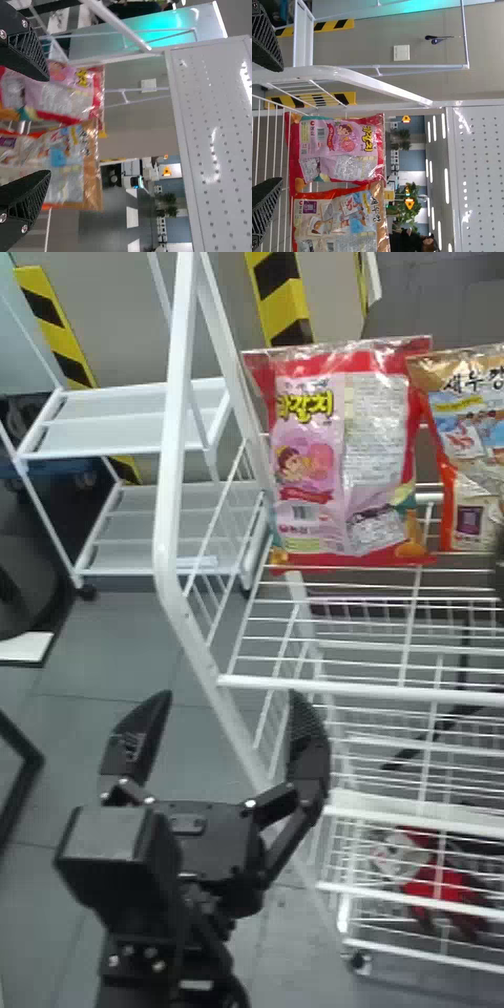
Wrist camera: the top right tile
1. Does the gap between the lens and the spot at (470, 90) exceed 100cm? Write 1 for yes and 0 for no.
1
2. The spot at (342, 85) is further than the spot at (291, 124) by how much? No need to be exact. Reply in plain English.
The spot at (342, 85) sits 117cm further back.
3. Quick one: the spot at (464, 232) or the spot at (404, 23), which is farther out from the camera? Reply in plain English.
I'd go with the spot at (404, 23).
4. Report the depth value at the pink-red bag at (337, 150). No need to be exact. Reply in plain English.
43cm, roughly.
5. How far does the spot at (340, 124) lie from the point of view of this shot? No need to be exact. Reply in plain English.
It's roughly 45cm from the lens.
6. Kindly provide the distance between the pink-red bag at (337, 150) and the spot at (342, 85). No need to be exact. Reply in plain English.
It's about 124cm.
7. Give me the range from the camera to the spot at (283, 49). No need to be exact. Reply in plain English.
It's roughly 167cm from the lens.
